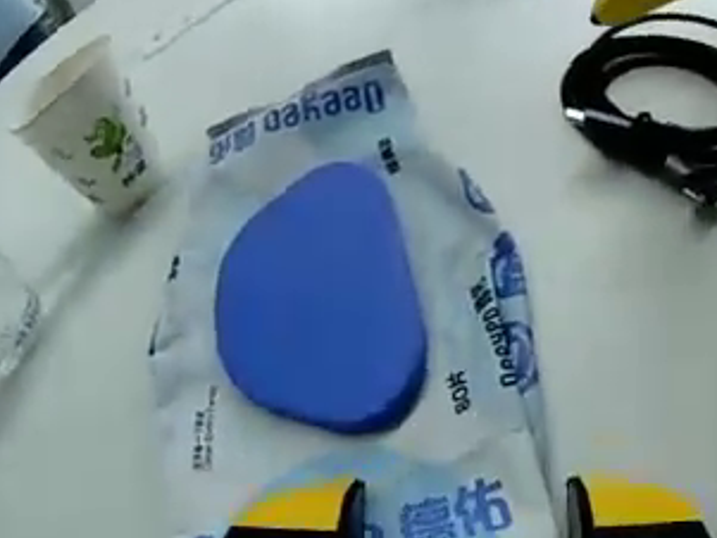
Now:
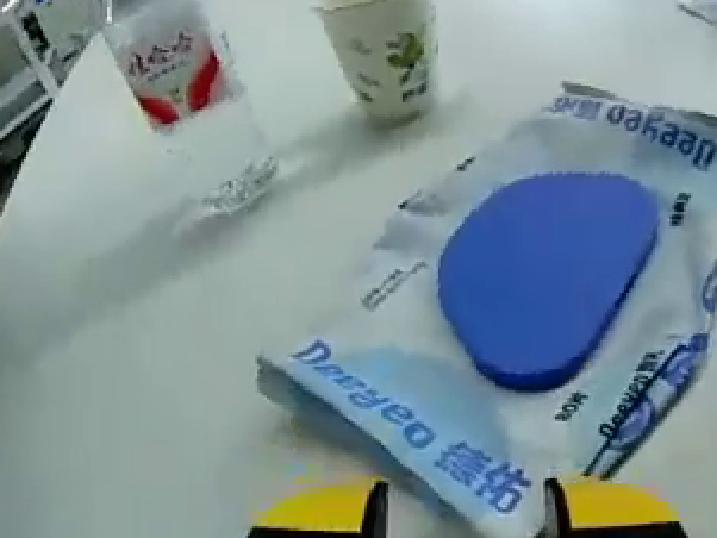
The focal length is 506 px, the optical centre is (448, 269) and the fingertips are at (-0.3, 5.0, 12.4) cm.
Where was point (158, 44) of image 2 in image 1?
out of view
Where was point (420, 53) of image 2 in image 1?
[123, 133]
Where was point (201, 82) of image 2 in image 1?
out of view
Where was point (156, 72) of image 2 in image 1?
out of view
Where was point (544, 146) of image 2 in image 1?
[232, 194]
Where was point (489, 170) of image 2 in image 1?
[200, 256]
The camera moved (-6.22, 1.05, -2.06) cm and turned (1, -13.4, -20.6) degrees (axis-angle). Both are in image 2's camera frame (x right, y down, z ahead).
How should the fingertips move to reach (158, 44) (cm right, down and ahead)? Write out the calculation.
Match in image 1: out of view, so can't triangulate
Depth by eye ≈ 17.9 cm
Right of the camera ≈ -12.7 cm
Down from the camera ≈ -9.9 cm
Offset = (right, down, depth) - fingertips = (-12.7, -9.9, 17.9) - (-0.3, 5.0, 12.4) = (-12.4, -14.9, 5.5) cm
Between the fingers? no
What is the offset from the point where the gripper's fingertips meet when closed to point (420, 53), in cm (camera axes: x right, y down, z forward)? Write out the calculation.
Match in image 1: (123, 133)
Lens distortion: too large to triangulate
Depth by eye ≈ 26.1 cm
Right of the camera ≈ -1.5 cm
Down from the camera ≈ -12.0 cm
Offset = (right, down, depth) - fingertips = (-1.5, -12.0, 26.1) - (-0.3, 5.0, 12.4) = (-1.2, -17.0, 13.7) cm
Between the fingers? no
